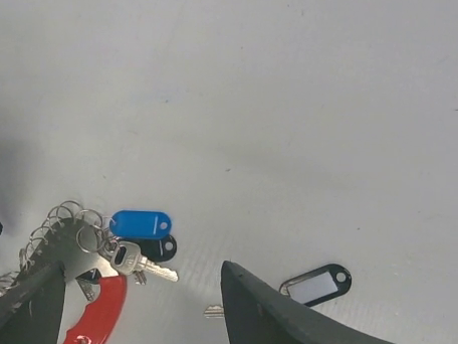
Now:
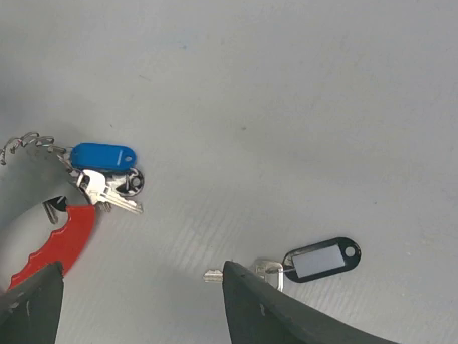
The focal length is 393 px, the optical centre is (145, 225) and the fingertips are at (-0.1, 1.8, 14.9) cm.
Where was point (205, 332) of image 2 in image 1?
out of view
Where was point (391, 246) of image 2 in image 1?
[379, 268]
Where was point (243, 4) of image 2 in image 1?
[217, 60]
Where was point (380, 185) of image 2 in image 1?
[361, 211]
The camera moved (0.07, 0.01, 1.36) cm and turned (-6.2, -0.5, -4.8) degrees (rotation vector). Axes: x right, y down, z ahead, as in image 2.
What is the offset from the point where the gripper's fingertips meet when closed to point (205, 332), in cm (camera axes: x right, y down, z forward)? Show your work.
In image 1: out of view, so can't triangulate
Estimated depth ≈ 26.6 cm
Right of the camera = (x − centre x) × depth ÷ focal length = (205 − 145) × 26.6 ÷ 393 = 4.1 cm
Down from the camera = (y − centre y) × depth ÷ focal length = (332 − 225) × 26.6 ÷ 393 = 7.2 cm
Offset = (right, down, depth) − fingertips = (4.1, 7.2, 26.6) − (-0.1, 1.8, 14.9) = (4.2, 5.4, 11.7) cm
Between the fingers? no
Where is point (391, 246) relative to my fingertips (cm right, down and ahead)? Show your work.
In image 1: (379, 268)
Lens distortion: small
Corrected for the turn = (379, 268) rotated by (6.2, 0.5, 4.8) degrees = (379, 245)
Shift in x = 379 − 391 = -12 px
Pixels from centre = 379 − 145 = 234 px
Depth = (focal length × move right − pixels from centre × move ahead) ÷ shift = (393 × 0.07 − 234 × 1.36) ÷ (-12) = (27.51 − 318.24) ÷ (-12) = -290.73 ÷ (-12) = 24.2 cm
Right of the camera ≈ 15.3 cm
Down from the camera ≈ 1.3 cm
Offset = (right, down, depth) − fingertips = (15.3, 1.3, 24.2) − (-0.1, 1.8, 14.9) = (15.4, -0.5, 9.3) cm
Between the fingers? no
